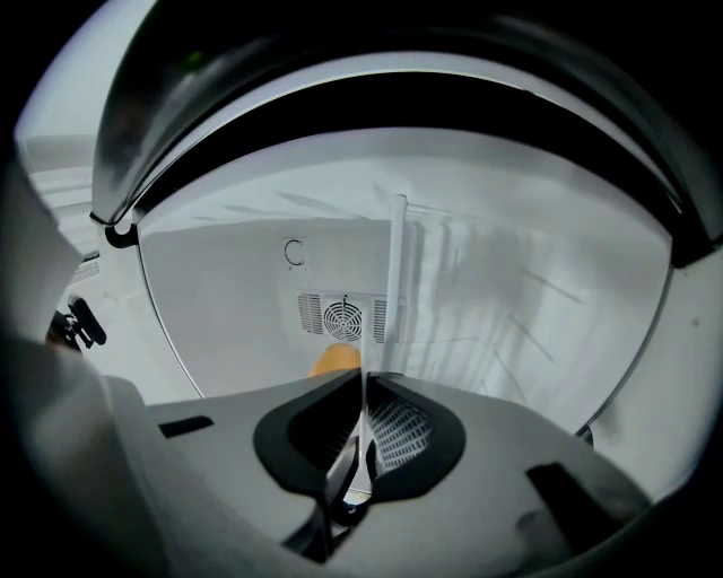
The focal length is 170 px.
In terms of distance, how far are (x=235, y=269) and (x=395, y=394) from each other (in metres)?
0.249

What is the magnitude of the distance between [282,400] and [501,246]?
28.4 centimetres

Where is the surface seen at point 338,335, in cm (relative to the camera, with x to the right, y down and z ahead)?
(-4.4, 9.5, 30.4)

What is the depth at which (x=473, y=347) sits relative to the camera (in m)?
0.255

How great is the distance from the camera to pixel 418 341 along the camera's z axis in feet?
0.913

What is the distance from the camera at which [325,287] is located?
28.4 centimetres

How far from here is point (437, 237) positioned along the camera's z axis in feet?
0.721

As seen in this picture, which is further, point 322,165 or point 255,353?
point 255,353

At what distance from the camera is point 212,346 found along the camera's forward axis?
0.571 feet

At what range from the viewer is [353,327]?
288 mm

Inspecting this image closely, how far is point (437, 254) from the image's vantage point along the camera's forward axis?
228 millimetres

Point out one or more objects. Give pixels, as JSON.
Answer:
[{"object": "white plate", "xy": [363, 412]}]

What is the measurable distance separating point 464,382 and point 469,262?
0.753 feet

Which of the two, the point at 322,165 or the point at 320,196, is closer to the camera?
the point at 322,165

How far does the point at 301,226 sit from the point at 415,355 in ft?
0.971

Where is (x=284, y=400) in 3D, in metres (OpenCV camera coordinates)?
(-0.034, 0.051, 0.062)

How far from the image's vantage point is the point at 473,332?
0.248 metres

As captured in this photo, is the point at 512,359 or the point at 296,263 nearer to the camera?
the point at 512,359
